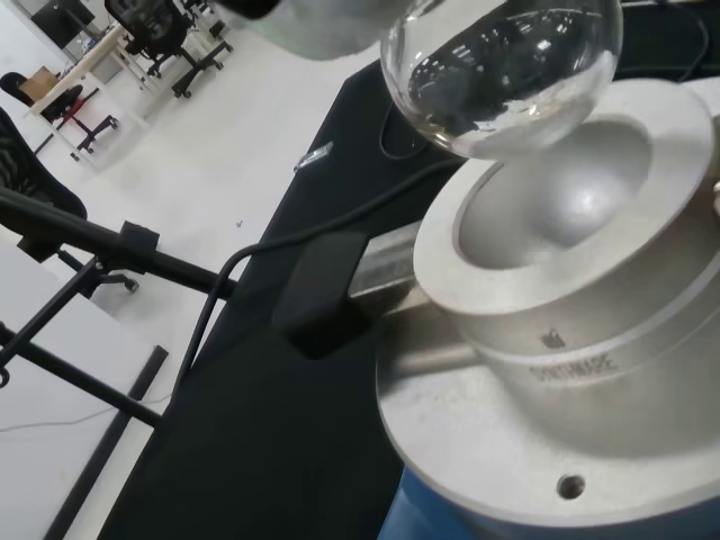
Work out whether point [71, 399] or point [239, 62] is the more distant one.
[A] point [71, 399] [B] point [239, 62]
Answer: B
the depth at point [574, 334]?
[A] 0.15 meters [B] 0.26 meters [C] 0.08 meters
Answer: A
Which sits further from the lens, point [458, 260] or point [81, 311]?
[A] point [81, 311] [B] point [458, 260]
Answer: A
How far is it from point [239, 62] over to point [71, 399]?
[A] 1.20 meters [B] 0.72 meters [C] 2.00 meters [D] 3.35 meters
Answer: D
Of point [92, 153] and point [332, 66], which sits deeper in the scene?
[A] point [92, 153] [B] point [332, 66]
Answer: A
